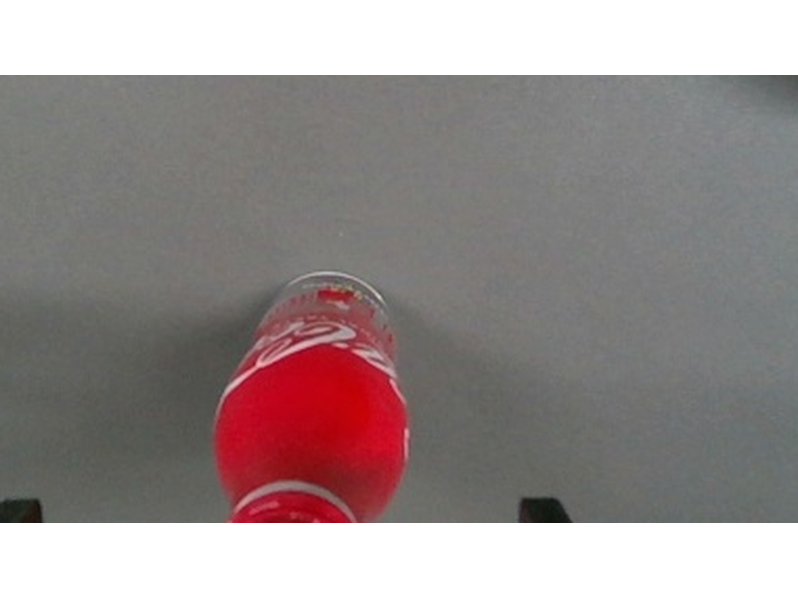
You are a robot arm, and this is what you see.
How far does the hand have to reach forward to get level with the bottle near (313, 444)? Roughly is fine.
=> around 3 cm
